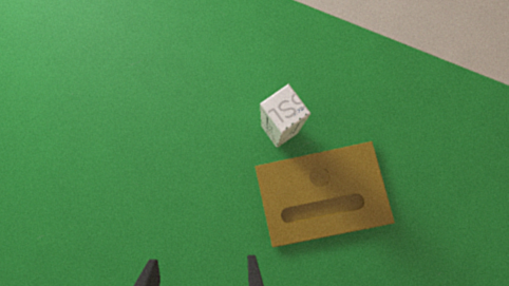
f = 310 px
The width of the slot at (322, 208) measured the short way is 0.5 inches.
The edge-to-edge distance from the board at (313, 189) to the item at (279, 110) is 0.5 inches.
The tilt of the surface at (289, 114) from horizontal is 0°.
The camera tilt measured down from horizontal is 83°.
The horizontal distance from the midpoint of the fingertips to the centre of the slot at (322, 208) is 3.3 inches.
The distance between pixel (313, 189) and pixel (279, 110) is 3.8 inches.
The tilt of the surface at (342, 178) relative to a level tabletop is 0°.
